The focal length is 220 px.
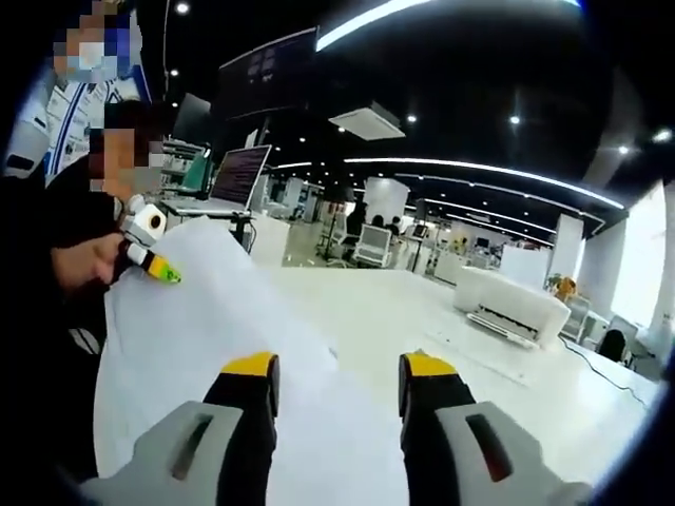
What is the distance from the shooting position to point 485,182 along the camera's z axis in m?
4.13

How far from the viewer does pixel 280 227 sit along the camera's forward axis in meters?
2.10

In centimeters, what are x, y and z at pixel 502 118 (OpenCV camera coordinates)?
(216.5, -181.1, 189.2)

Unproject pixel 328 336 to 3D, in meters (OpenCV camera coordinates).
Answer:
(-0.017, 0.141, 0.369)

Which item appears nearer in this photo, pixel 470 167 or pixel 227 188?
pixel 227 188

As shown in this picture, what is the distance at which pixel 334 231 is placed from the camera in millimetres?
4267

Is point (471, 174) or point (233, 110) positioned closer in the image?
point (233, 110)

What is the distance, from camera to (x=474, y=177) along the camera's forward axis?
4.23 m

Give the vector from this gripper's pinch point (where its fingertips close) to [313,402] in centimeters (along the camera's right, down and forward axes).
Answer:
(-3.9, 11.1, 8.5)

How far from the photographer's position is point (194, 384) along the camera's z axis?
175mm

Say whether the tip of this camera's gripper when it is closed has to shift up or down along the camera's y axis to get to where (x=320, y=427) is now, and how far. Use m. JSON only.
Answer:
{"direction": "down", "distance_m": 0.119}

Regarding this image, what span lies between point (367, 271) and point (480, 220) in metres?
5.18

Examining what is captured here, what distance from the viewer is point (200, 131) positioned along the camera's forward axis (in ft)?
3.80

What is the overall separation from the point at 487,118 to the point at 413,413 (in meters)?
3.42

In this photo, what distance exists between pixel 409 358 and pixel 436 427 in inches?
1.93

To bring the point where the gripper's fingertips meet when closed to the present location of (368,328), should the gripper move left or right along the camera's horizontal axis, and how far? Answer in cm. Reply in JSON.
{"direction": "right", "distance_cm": 5.0}

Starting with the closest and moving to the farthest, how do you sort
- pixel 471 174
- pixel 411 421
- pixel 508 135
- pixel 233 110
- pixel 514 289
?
pixel 411 421
pixel 514 289
pixel 233 110
pixel 508 135
pixel 471 174

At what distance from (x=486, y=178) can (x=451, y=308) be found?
4.89 metres

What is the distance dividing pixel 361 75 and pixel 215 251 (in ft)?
9.91

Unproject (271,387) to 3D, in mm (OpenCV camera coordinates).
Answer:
(-27, 54, 77)

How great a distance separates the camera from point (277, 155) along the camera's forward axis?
16.719 ft

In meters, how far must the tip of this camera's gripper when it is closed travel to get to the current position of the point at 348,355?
0.22

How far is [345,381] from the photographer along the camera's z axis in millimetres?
262

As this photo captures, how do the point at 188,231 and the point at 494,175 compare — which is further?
the point at 494,175

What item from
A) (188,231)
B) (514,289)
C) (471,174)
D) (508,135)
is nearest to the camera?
(188,231)

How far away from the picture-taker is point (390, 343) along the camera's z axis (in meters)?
0.39

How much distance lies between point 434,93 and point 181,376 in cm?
324.6
